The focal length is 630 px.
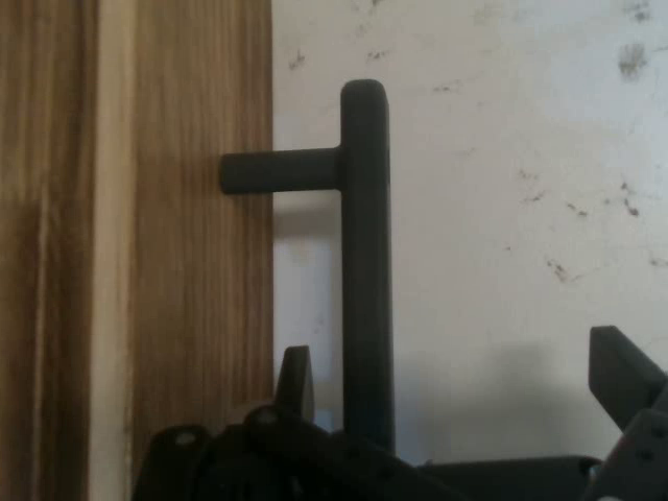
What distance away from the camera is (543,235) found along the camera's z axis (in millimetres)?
250

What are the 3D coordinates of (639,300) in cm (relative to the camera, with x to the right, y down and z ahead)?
(11.5, 1.9, 24.0)

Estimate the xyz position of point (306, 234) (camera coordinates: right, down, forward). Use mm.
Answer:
(-12, -7, 271)

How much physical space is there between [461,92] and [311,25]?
0.240 feet

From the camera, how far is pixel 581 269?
246 mm

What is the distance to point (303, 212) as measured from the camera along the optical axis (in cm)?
27.2

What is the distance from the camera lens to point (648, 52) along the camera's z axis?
246mm

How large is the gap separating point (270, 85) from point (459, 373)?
14.7 centimetres

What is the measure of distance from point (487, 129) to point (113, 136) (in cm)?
15.4

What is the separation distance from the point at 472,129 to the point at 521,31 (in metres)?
0.044

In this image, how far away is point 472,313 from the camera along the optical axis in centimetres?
25.4

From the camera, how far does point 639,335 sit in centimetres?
24.0

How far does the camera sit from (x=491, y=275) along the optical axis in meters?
0.253

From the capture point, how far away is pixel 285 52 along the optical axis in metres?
0.281
